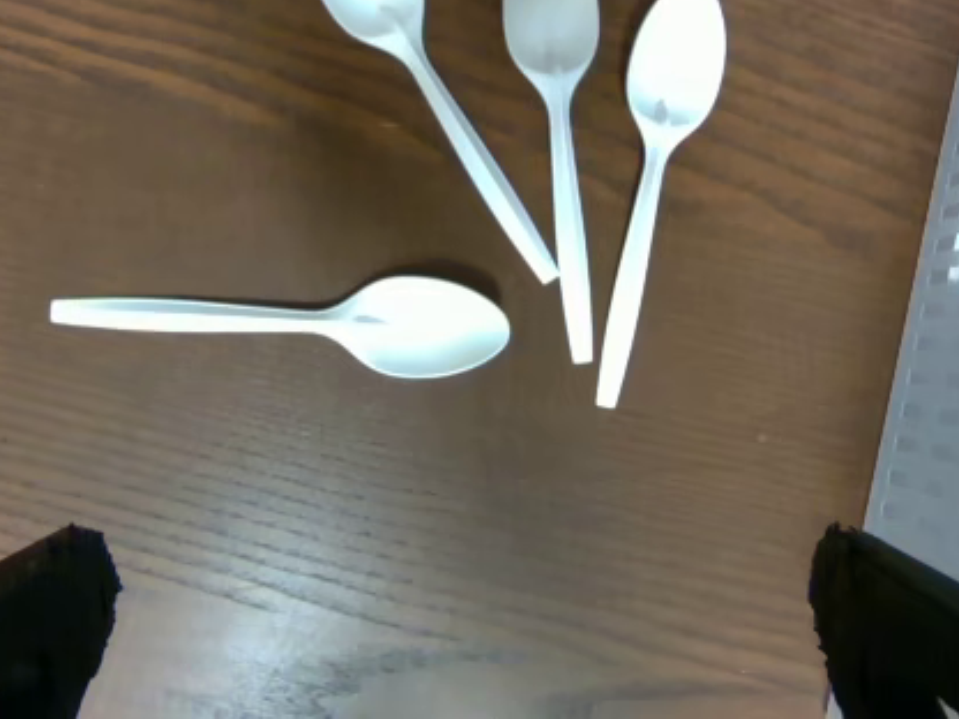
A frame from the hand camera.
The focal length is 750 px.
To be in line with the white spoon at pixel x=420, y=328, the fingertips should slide 1.3 centimetres left.
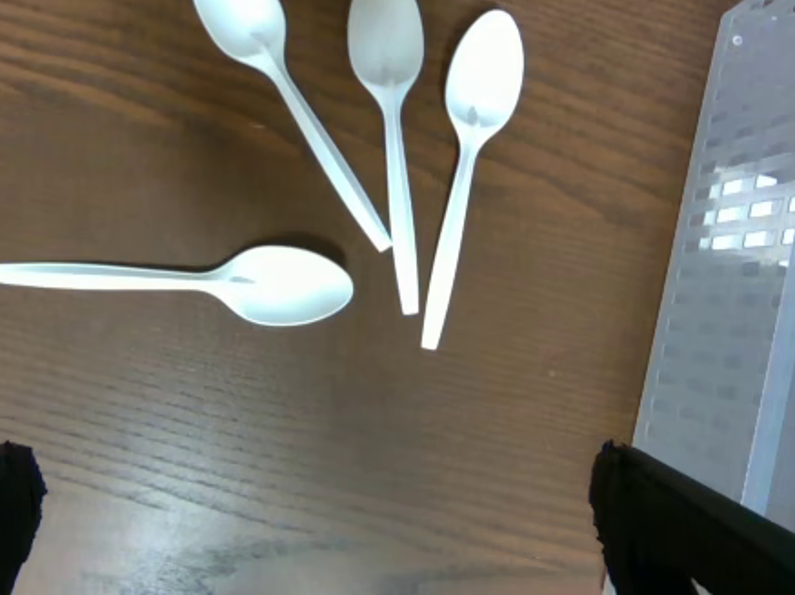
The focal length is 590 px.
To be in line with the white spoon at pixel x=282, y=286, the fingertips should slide 1.3 centimetres left.
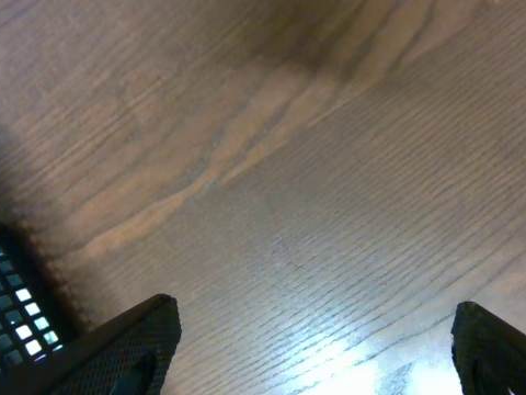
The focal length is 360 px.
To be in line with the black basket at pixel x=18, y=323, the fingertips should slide 20.1 centimetres left.
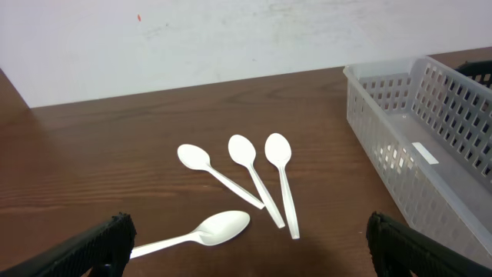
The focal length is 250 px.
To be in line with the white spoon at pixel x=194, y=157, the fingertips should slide 8.0 centimetres left.
